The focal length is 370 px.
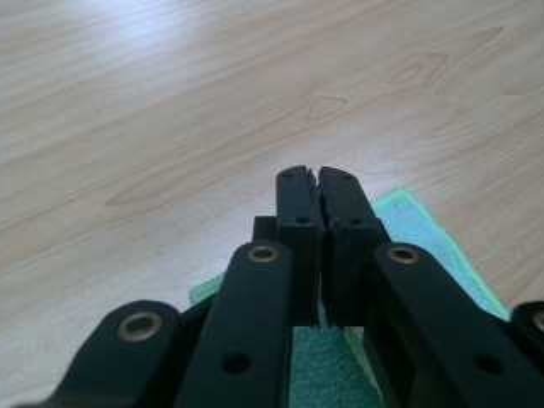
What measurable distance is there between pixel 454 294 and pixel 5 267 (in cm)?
18.9

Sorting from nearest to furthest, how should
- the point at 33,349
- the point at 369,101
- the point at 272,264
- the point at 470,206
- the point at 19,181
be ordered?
the point at 272,264
the point at 33,349
the point at 19,181
the point at 470,206
the point at 369,101

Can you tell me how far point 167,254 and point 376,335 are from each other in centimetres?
12.8

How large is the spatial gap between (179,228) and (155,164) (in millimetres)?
41

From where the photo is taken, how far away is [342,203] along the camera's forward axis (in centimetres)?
9.4

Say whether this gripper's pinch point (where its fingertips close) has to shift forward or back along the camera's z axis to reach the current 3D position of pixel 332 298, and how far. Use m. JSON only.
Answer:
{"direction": "back", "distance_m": 0.026}

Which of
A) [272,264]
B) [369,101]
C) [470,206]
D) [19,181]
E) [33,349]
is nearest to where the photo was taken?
[272,264]

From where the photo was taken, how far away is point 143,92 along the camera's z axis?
0.733ft

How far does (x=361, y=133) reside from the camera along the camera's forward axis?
0.750 ft

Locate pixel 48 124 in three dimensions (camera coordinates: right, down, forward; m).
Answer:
(-0.122, -0.043, 0.207)

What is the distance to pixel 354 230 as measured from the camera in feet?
0.274

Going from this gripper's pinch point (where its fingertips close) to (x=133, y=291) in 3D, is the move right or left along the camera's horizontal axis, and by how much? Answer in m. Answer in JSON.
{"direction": "left", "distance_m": 0.079}

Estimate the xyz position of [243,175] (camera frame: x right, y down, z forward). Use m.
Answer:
(-0.015, -0.016, 0.206)

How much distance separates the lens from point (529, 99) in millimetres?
260

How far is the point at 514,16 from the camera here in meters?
0.302

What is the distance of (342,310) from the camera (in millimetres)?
87

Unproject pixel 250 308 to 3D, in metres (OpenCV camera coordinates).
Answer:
(-0.004, 0.018, 0.063)

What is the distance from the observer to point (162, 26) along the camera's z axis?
0.816 feet

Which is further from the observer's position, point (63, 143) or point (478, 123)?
point (478, 123)

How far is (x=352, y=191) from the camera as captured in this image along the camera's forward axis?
0.102m

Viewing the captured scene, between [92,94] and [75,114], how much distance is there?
1.7cm

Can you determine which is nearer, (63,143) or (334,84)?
(63,143)

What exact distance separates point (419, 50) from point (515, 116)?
0.275 ft

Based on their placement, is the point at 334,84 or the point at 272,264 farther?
the point at 334,84

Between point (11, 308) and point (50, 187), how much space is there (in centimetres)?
6.0

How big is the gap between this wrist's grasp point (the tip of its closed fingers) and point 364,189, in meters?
0.107

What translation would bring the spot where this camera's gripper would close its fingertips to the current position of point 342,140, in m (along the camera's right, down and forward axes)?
(0.029, -0.047, 0.112)
